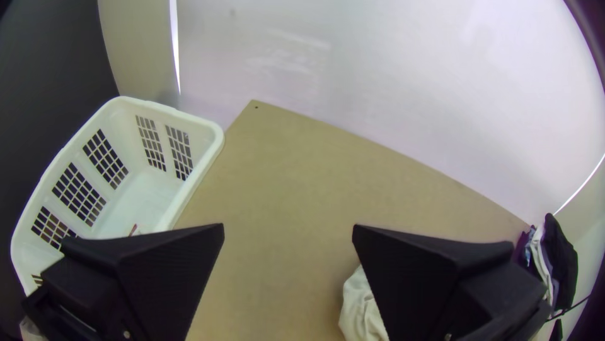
Can you tell me which is farther away, pixel (448, 143) or pixel (321, 323)?
Pixel (448, 143) sits farther back.
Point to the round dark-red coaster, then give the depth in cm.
No round dark-red coaster in view, so I can't say.
Give the depth of pixel (466, 119) relative to the camera. Answer in cm.
Somewhere near 43.3 centimeters.
Say which is nearer to the lens: pixel (311, 237) or the basket at (218, 136).
Pixel (311, 237) sits closer.
